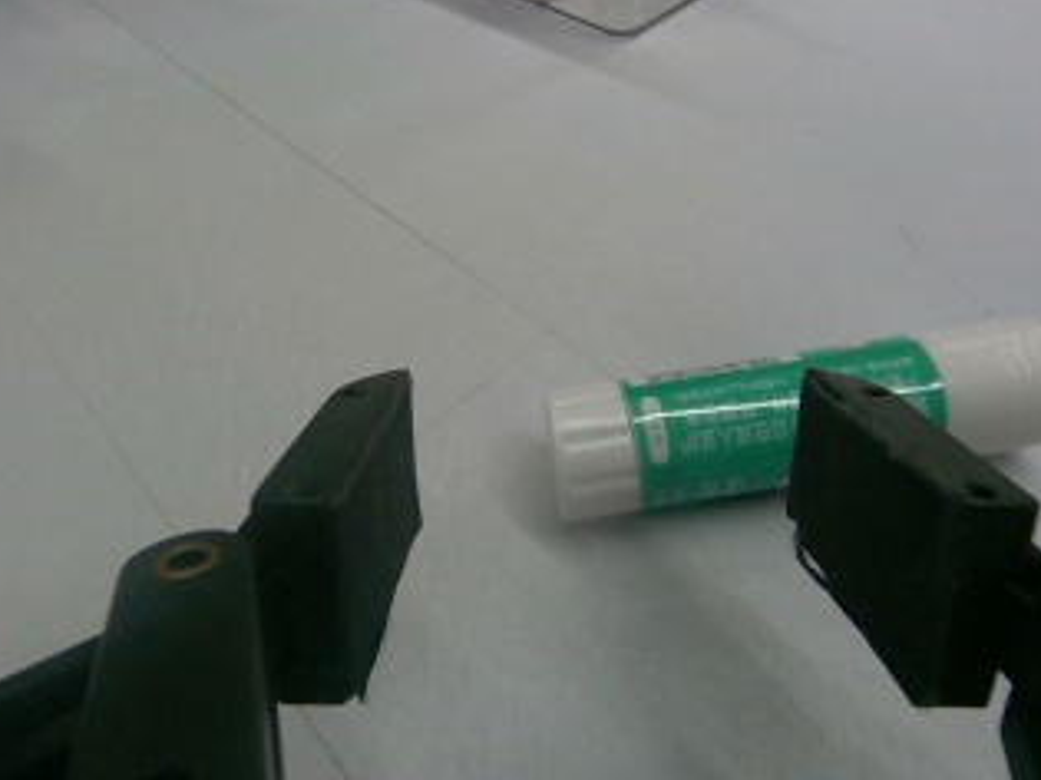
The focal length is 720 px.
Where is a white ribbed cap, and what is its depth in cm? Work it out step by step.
Location: (586, 414)
Endpoints: (582, 387), (603, 514)
Span in pixels = sqrt((603 - 582)**2 + (514 - 387)**2) = 129 px
Real span ~ 2.4 cm
Depth = focal length * real span / span in pixels = 720 * 2.4 / 129 = 13.4 cm
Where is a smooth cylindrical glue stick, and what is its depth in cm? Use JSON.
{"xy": [679, 437], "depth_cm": 12.9}
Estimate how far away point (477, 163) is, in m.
0.22
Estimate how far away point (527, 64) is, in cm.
25.2
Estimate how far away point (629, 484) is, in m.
0.13
